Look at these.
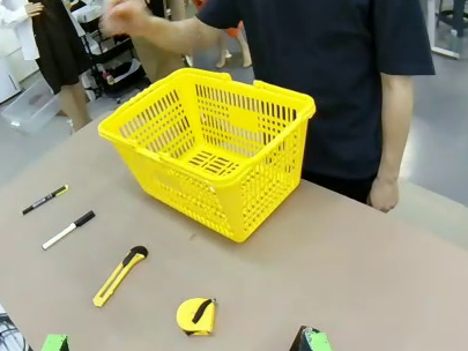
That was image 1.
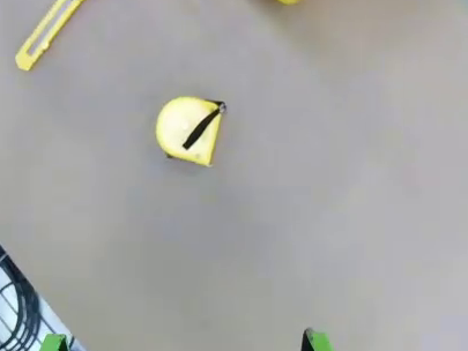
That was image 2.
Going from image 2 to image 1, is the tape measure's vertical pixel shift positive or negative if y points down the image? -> positive
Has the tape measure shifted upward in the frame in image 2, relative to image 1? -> yes
